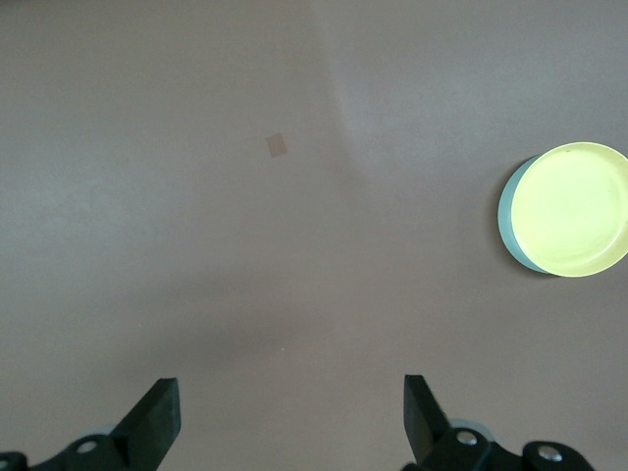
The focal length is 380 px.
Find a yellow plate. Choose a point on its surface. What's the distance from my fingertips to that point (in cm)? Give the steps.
Where the fingertips would meet: at (293, 383), depth ≈ 16.4 cm
Yellow plate: at (570, 200), depth ≈ 53.9 cm
Forward = object depth - fingertip depth = 53.9 - 16.4 = 37.5 cm
Right of the fingertips ≈ 37.3 cm
Down from the fingertips ≈ -11.8 cm
Distance = √(forward² + right² + down²) = √(37.5² + 37.3² + (-11.8)²) = 54.2 cm
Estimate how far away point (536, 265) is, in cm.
53.7
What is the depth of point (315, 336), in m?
0.58
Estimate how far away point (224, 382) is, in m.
0.59
